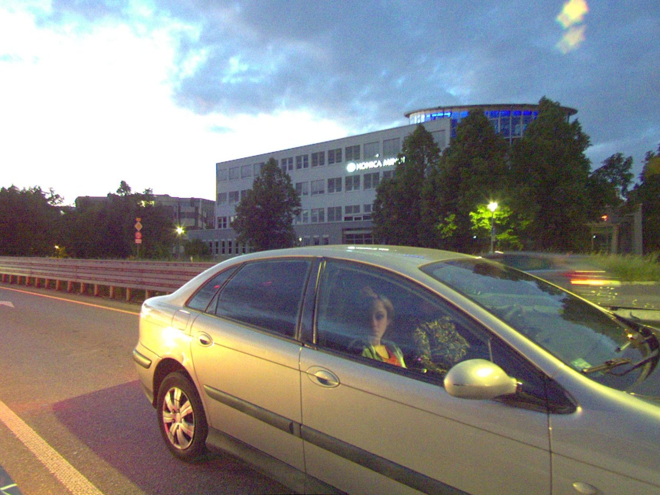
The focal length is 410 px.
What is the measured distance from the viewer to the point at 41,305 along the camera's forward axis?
10796mm

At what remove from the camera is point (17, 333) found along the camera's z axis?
7.08m

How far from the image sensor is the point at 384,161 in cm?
4939

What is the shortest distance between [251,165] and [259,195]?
23.7 m

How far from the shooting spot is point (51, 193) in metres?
62.2

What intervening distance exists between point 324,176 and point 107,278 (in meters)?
43.7

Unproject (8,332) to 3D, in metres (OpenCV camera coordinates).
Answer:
(-5.90, 1.52, 7.17)

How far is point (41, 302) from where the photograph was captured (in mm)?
11287

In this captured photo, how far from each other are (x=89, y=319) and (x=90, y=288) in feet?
20.4

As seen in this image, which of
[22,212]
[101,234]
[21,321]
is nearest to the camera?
[21,321]

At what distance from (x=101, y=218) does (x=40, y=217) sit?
12313 millimetres

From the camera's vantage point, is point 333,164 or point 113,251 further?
point 113,251

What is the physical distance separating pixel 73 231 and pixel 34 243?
18330 millimetres

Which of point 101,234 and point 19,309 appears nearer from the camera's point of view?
point 19,309

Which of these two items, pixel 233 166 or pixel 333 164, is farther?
pixel 233 166

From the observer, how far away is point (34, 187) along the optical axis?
63807 mm

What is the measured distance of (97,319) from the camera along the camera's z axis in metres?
8.50

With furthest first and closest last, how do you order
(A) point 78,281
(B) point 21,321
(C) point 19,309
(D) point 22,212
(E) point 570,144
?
(D) point 22,212
(E) point 570,144
(A) point 78,281
(C) point 19,309
(B) point 21,321

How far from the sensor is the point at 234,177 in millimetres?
62743

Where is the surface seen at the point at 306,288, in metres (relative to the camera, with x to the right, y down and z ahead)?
(-0.21, 0.34, 3.48)

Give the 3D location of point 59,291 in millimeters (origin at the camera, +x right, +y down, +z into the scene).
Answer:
(-9898, 1566, 14395)

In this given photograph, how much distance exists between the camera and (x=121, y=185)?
62709 millimetres

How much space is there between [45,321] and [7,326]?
2.35 ft
